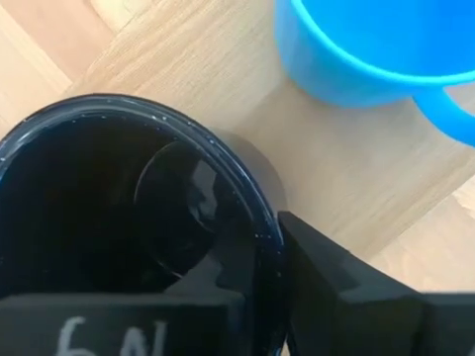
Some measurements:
How far must I push the gripper forward so the fingertips line up with the black cup near <117, 218>?
1. 0.04 m 2. 0.06 m
=> 1
lateral offset of the black cup near <117, 218> from the gripper fingers?
1. 0.06 m right 2. 0.06 m left
=> 2
Say whether the arm needs to shift left or right to align with the blue cup near <394, 49>.
1. left 2. right
=> 2
